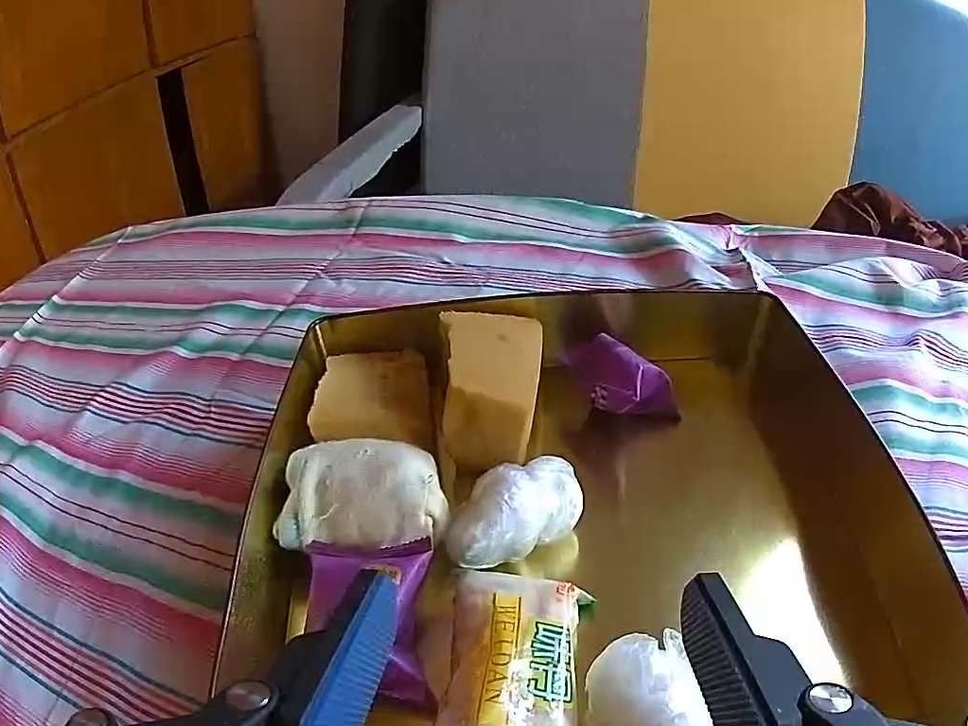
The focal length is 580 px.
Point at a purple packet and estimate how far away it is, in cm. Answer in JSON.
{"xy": [622, 381], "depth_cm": 29.1}
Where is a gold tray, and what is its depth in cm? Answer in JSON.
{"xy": [774, 488], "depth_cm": 28.9}
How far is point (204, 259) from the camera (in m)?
0.48
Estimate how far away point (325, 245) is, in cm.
47.4
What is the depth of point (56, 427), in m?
0.31
